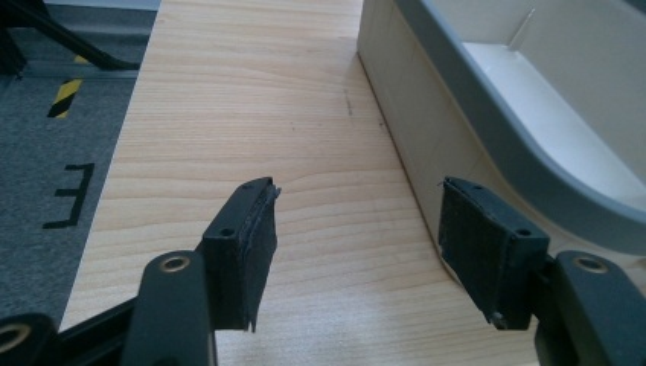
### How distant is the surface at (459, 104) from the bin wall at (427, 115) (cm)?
Estimated: 3.7 cm.

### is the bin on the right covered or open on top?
It's open on top, with no lid on the part in view.

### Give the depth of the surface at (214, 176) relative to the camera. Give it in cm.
Approximately 19.2 cm.

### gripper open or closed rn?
open

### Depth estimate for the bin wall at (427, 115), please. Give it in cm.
Looks like 17.3 cm.

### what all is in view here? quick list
black gripper fingers, wood-look table, white bin with grey rim, grey floor with tape marks

